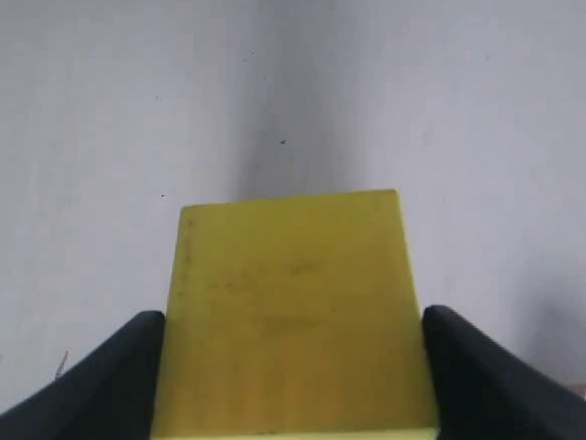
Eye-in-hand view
In this image, the depth of the point at (358,11) is roughly thirty-five centimetres.
The actual distance between the point at (313,129) and the point at (190,333) is close to twenty-three centimetres.
The Euclidean distance from the point at (358,11) to the point at (452,325) measures thirty centimetres.
Measured point to point, the point at (470,42) and the point at (232,7) are seventeen centimetres apart.
The distance from the camera to the point at (190,333) is ten centimetres.
Looking at the point at (269,65) and the point at (452,325), what sits nearer the lens is the point at (452,325).
The depth of the point at (470,42) is thirty-four centimetres.
